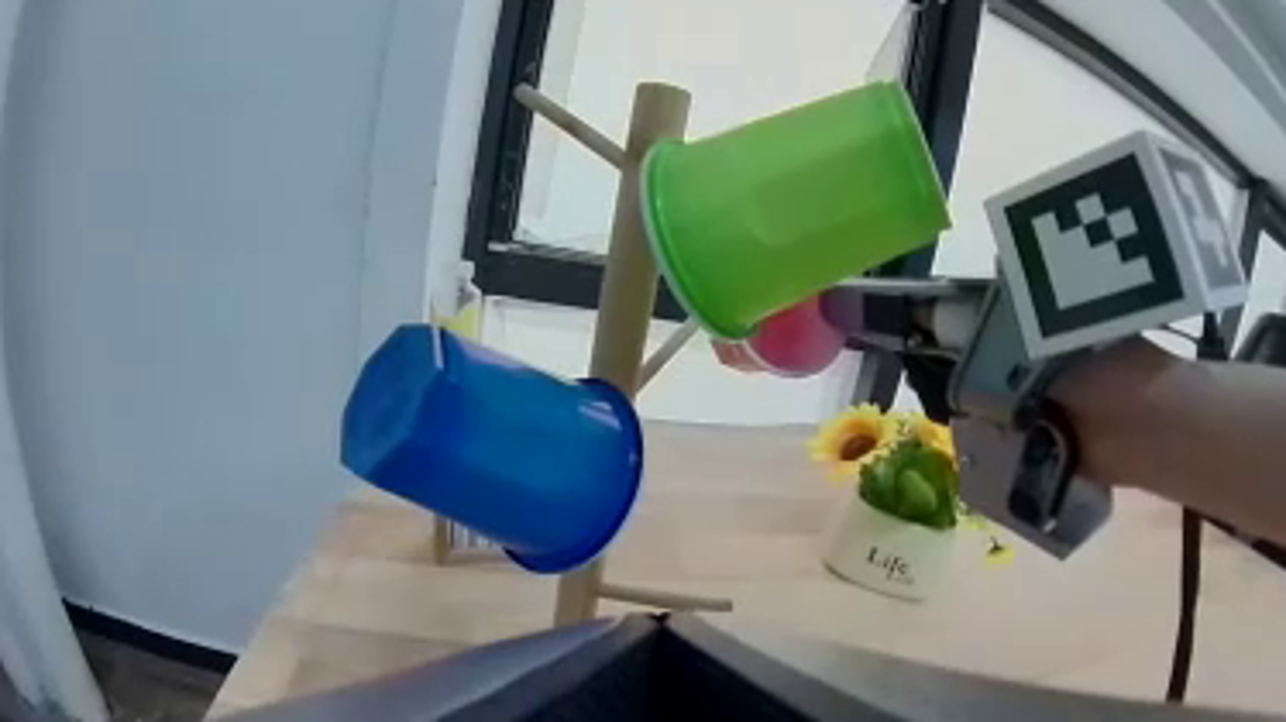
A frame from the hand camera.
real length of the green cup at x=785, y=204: 8.0 centimeters
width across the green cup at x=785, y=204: 5.0 centimeters
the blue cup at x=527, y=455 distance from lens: 14.1 centimeters
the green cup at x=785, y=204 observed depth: 13.6 centimeters
